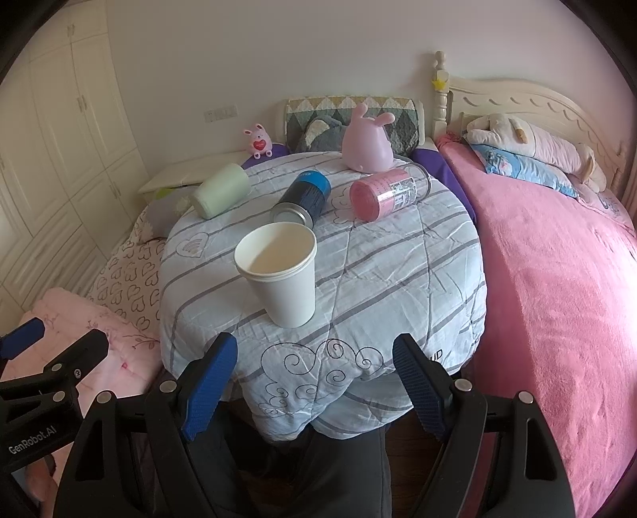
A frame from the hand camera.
The blue can near (303, 195) appears at a camera distance of 333 millimeters.
Seen from the camera, of the pale green cup near (221, 191) and the white paper cup near (283, 275) the further one is the pale green cup.
From the lens, the striped light-blue quilt near (398, 255) is about 305 millimeters away.
Of the pink rabbit-shaped toy near (368, 142) and the surface at (519, 209), the more remote from the camera is the surface at (519, 209).
